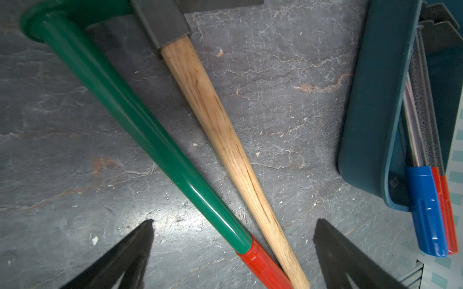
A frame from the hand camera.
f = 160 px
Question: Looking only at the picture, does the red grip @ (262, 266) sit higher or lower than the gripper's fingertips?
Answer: lower

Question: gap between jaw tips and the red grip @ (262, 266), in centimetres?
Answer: 12.2 centimetres

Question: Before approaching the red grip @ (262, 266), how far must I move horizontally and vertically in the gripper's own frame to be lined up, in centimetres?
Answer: right: 3.3 centimetres / down: 11.1 centimetres

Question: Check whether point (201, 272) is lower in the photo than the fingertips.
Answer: yes

